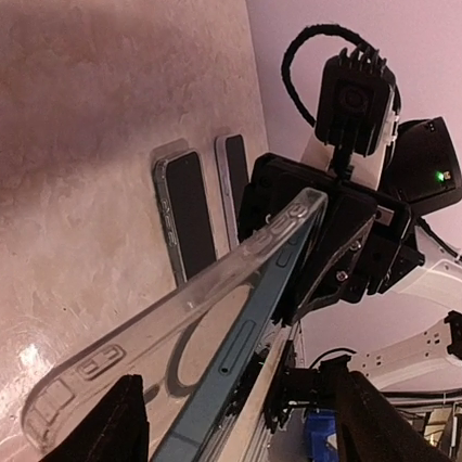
**Question:** What's the distance from the claw tips to the phone @ x=231, y=158 in mm? No need to be exact.
**Answer:** 368 mm

